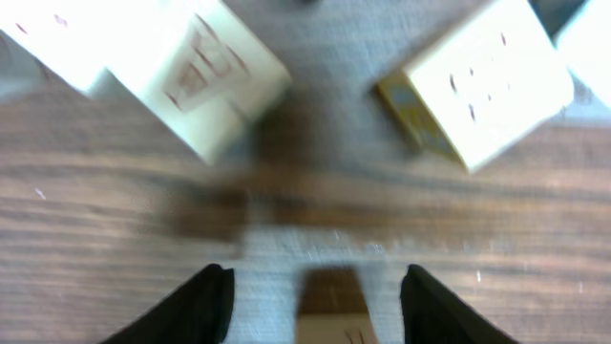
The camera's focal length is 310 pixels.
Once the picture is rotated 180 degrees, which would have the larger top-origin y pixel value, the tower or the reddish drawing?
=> the reddish drawing
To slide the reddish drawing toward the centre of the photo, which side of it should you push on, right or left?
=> left
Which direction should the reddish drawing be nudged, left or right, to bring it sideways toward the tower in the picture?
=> right
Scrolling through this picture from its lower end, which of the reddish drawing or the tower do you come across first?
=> the tower
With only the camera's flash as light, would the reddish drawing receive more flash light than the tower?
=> yes
